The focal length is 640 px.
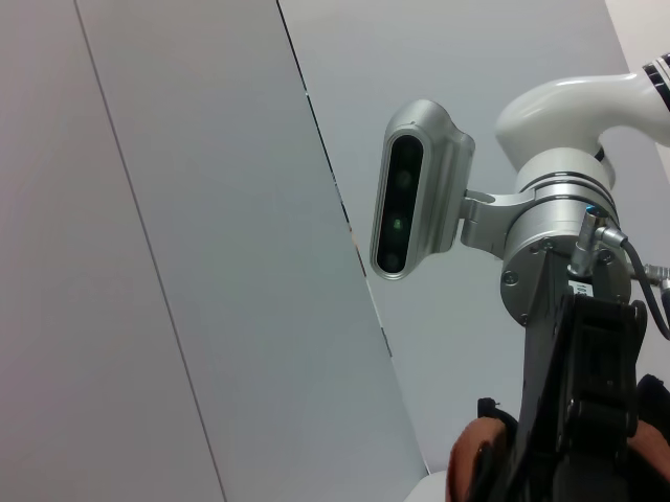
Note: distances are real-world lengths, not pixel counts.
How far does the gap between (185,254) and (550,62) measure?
0.52m

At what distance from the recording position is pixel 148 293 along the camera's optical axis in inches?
21.42

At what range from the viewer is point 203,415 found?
0.55 meters

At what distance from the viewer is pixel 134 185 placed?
1.881 feet

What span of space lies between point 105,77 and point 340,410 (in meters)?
0.44

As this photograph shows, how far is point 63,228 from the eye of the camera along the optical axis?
0.49m

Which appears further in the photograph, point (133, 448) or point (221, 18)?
point (221, 18)

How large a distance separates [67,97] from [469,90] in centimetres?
51.6

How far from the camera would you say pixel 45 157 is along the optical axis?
49.9 cm

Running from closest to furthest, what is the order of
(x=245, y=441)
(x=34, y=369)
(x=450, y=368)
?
(x=34, y=369) < (x=245, y=441) < (x=450, y=368)

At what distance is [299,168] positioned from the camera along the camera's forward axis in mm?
864

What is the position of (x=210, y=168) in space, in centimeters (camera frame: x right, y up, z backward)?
(-12.6, 9.1, -68.5)

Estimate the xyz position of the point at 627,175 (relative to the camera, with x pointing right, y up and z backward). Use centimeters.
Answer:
(36.0, 9.5, -77.5)

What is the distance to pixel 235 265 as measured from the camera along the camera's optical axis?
2.179 ft

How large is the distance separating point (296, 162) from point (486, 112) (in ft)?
0.85

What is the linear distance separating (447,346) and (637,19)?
18.61 inches

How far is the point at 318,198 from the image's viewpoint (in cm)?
88.7

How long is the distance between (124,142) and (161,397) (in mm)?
231

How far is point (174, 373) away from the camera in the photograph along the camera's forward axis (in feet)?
1.77

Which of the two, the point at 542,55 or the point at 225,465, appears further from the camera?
the point at 542,55

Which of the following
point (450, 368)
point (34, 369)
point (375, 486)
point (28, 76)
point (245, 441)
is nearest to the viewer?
point (34, 369)

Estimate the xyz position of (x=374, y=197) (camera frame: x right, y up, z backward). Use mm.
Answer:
(67, 82, -918)
